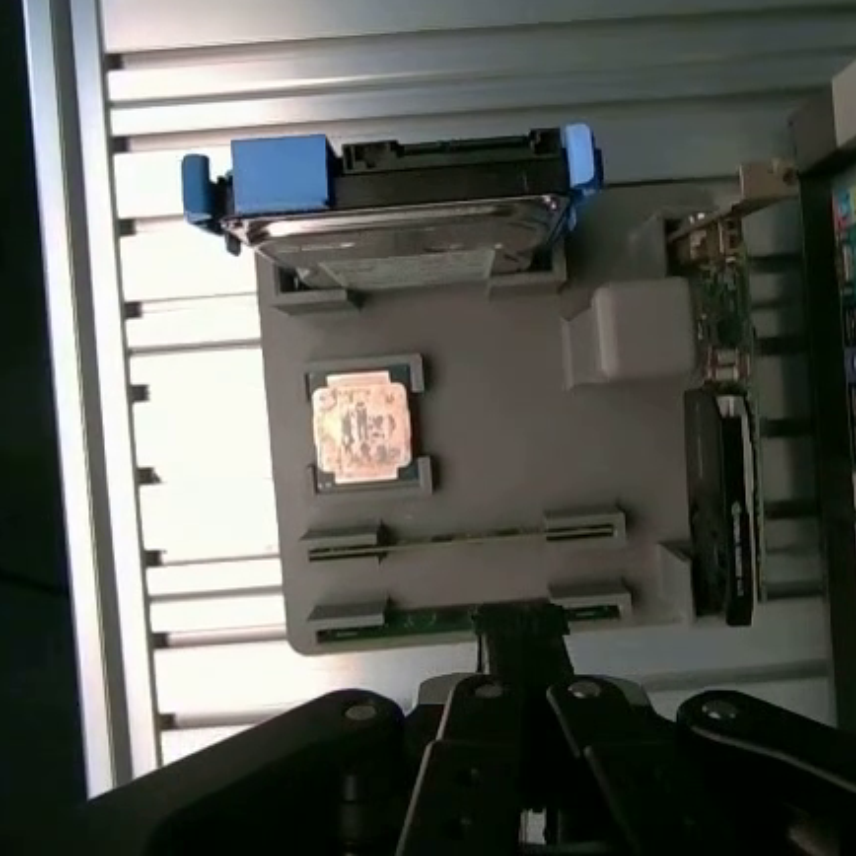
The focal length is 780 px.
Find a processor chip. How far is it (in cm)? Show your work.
Pixel: (361, 427)
Edges: (358, 374), (366, 482)
Apparent size = sqrt((366 - 358)**2 + (482 - 374)**2) = 108 px
True size ~ 4.9 cm
Distance from the camera = focal length * true size / apparent size = 780 * 4.9 / 108 = 35.4 cm
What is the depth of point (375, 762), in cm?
9.6
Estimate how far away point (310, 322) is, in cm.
36.3
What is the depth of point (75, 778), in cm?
117.9
